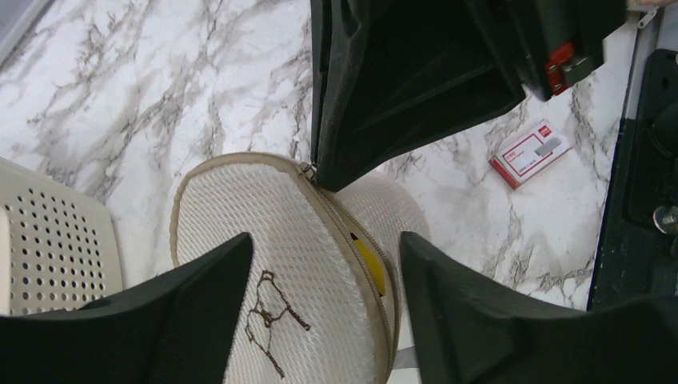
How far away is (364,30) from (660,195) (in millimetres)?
381

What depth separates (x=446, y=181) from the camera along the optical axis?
0.35 meters

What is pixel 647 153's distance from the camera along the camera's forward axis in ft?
1.09

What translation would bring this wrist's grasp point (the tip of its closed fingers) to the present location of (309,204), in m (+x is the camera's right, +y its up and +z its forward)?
(-0.006, 0.015, -0.011)

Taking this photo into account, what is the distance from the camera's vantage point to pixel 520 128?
14.06 inches

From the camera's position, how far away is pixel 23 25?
452 millimetres

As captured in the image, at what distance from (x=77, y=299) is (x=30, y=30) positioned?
402 mm

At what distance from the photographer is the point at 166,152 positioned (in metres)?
0.38

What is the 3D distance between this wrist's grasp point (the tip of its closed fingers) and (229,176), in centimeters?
5.6

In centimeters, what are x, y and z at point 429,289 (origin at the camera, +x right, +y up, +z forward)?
(2.5, -2.7, 10.0)

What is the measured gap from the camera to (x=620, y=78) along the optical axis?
366 millimetres

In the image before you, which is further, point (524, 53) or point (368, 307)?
point (368, 307)

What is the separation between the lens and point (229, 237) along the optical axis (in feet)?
0.55

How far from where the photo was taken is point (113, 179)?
37.4 centimetres

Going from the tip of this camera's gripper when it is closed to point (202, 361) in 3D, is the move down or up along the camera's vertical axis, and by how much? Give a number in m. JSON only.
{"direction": "down", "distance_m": 0.027}

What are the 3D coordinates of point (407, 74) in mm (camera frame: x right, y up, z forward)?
(20, 38, 107)

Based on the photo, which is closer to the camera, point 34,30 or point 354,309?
point 354,309

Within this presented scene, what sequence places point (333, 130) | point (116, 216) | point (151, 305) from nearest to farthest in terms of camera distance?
point (151, 305), point (333, 130), point (116, 216)

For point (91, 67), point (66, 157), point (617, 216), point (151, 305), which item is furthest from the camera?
point (91, 67)

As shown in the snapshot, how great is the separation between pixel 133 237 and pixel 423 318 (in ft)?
1.12

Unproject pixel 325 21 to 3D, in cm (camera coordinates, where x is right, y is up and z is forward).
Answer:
(-0.5, 5.1, 10.1)

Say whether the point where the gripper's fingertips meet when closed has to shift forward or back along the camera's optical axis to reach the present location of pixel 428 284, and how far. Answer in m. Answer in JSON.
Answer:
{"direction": "back", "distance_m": 0.048}

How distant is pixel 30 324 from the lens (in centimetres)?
4.2

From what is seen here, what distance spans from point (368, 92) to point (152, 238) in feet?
1.06

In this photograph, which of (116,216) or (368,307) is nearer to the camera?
(368,307)

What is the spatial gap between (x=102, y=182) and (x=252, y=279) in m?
0.31

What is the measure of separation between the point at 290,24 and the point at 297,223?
35.7 centimetres
